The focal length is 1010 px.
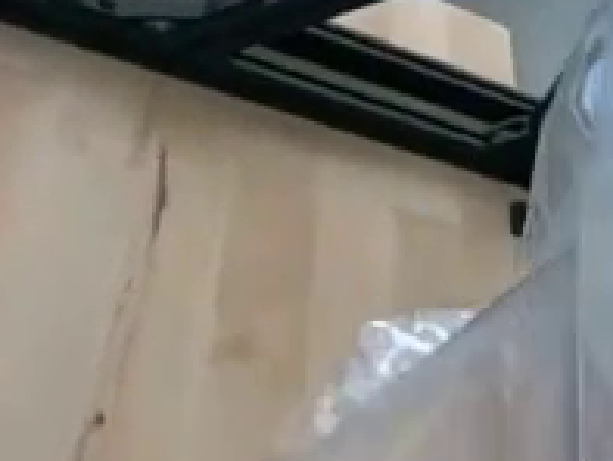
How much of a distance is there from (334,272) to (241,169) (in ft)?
0.256

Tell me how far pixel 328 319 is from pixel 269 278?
0.116ft

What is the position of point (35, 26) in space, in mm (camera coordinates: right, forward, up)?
(-136, 583, 104)

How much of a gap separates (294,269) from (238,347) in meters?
0.062

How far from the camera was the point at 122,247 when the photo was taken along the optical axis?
19.90 inches

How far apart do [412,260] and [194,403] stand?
161 millimetres

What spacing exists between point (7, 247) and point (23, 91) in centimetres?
10.2

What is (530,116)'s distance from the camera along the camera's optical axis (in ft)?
2.119

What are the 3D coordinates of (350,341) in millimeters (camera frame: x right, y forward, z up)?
(22, 510, -55)

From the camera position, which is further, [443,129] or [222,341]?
[443,129]

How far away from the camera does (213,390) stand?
0.465m

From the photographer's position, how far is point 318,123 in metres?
0.615

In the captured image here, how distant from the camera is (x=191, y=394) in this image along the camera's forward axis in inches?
18.16

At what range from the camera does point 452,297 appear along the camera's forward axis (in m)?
0.554

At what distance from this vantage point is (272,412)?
0.466m

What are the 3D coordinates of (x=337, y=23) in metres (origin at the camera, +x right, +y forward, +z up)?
(0.022, 0.660, 0.129)

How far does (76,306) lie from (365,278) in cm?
14.7

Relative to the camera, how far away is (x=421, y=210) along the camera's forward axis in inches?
23.36

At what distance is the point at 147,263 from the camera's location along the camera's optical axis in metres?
0.503

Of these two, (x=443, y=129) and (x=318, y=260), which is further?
(x=443, y=129)
